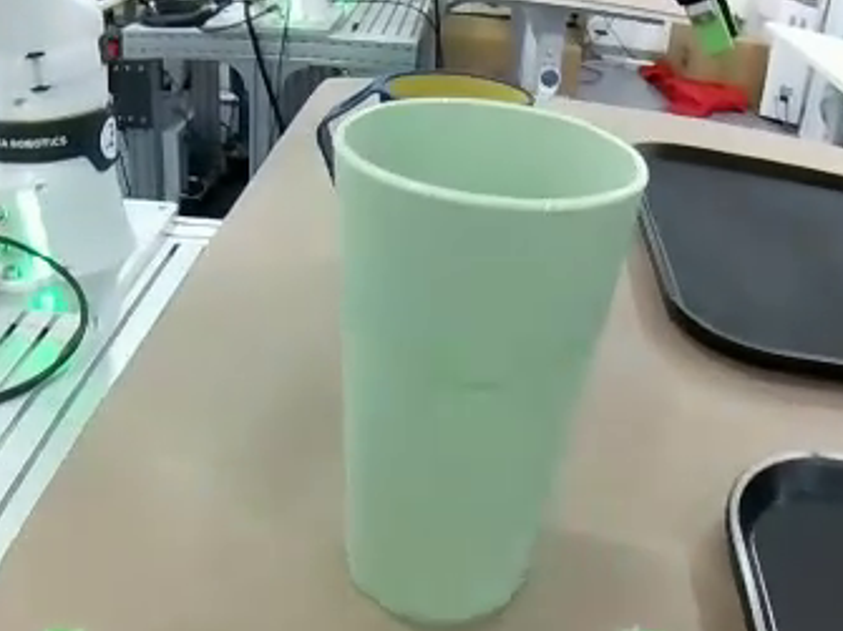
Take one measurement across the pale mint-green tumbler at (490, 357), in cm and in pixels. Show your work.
Actual size ≈ 17.3 cm
Opposite edges: (490, 104), (490, 612)
Size in the image = 612 - 104 = 508 px
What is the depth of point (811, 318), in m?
0.504
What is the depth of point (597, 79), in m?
4.178
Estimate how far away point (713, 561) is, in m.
0.341
